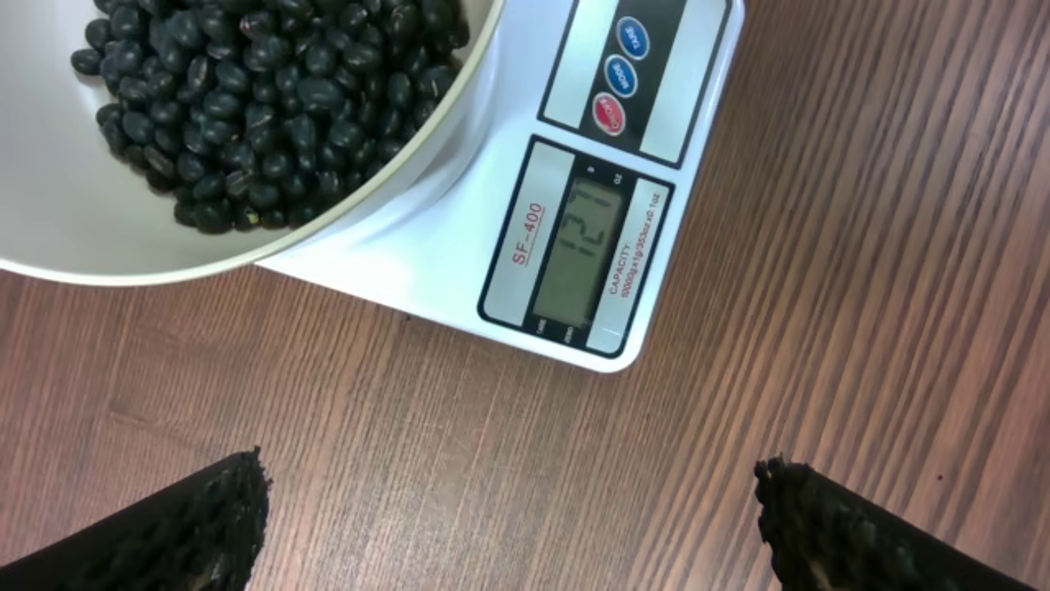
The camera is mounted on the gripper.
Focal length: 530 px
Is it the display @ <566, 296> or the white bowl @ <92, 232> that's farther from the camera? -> The display, by depth.
